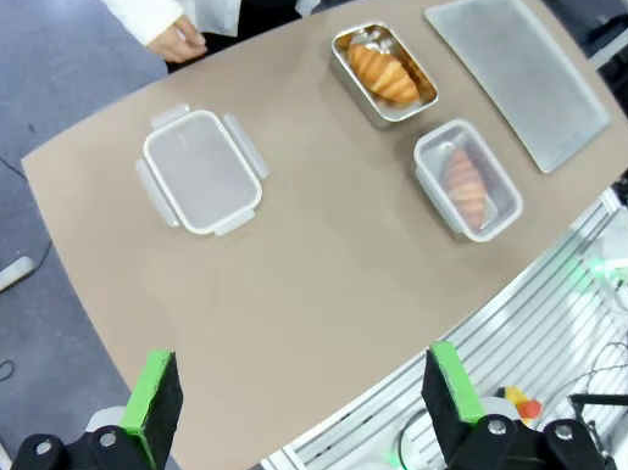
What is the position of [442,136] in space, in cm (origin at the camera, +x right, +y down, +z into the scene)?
(21.4, -16.4, 70.7)

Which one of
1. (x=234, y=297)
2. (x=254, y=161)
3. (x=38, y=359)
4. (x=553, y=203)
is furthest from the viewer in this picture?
(x=38, y=359)

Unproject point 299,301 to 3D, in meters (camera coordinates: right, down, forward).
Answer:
(-0.021, 0.097, 0.640)

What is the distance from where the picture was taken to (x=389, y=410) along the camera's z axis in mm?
763

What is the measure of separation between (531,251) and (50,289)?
1.472m

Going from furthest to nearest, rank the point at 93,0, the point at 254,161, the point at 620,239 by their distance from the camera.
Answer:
1. the point at 93,0
2. the point at 620,239
3. the point at 254,161

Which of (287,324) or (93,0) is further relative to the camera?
(93,0)

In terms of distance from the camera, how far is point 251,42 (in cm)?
72.8

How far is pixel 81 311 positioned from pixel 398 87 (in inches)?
49.69

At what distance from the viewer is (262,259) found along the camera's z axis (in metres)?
0.644

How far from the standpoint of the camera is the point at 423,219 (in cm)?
70.6

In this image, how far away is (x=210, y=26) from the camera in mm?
767

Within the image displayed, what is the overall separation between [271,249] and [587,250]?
2.539 feet

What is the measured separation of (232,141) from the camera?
2.200 ft

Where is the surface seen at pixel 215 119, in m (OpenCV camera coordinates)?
(-0.156, -0.183, 0.673)

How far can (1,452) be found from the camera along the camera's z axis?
3.785 feet

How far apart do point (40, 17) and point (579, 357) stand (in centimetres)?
238.2

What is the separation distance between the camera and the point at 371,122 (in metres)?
0.728

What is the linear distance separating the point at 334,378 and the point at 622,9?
339.8cm

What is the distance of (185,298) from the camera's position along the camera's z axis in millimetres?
612

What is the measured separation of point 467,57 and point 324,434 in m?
0.774

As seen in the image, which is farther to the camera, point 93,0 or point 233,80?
point 93,0

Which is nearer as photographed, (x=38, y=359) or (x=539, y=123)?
(x=539, y=123)
